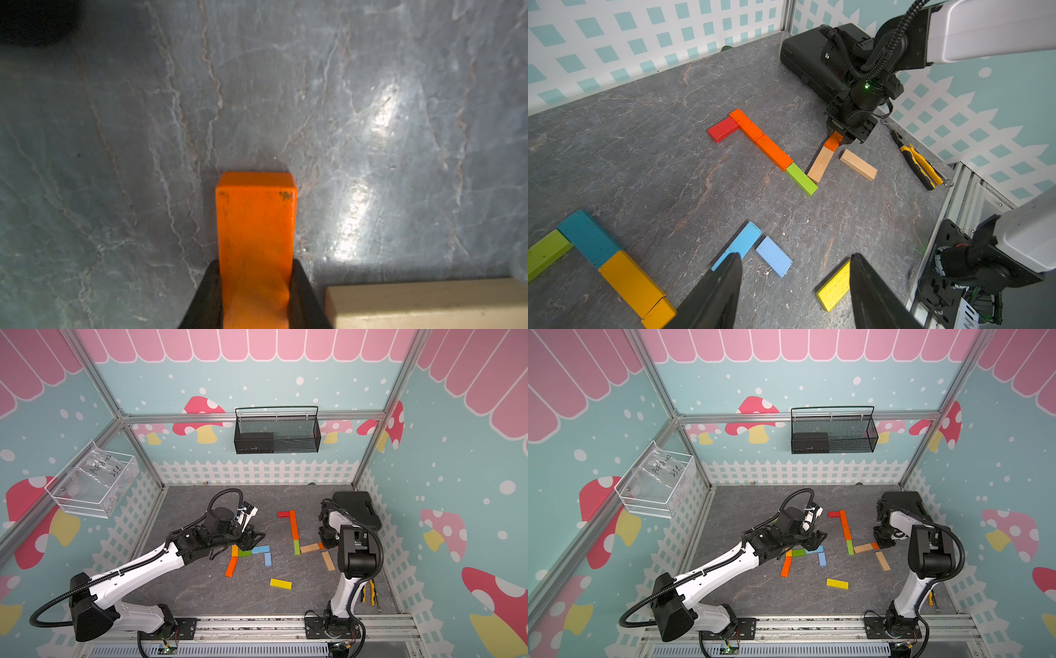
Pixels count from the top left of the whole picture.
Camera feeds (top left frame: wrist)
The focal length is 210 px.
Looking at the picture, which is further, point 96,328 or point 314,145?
point 96,328

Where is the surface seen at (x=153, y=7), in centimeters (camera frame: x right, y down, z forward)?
(-3.8, -5.0, 6.8)

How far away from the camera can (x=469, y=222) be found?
0.310ft

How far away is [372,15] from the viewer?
70 mm

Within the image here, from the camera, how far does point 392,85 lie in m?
0.08

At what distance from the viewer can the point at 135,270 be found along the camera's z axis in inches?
3.98

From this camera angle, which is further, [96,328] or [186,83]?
[96,328]

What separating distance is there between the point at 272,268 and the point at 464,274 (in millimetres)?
97

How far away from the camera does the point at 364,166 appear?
8.6cm

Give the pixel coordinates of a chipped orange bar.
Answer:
[256,224]

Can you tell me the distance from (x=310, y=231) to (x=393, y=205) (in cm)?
3.8

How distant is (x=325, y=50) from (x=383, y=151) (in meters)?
0.04

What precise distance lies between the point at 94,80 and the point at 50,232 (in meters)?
0.07

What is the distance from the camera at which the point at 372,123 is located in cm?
8.1

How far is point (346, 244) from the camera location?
0.10 meters

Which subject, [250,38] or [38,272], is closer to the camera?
[250,38]

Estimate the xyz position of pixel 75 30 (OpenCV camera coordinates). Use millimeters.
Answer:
(-67, -44, 69)

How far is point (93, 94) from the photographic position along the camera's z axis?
7.6 centimetres
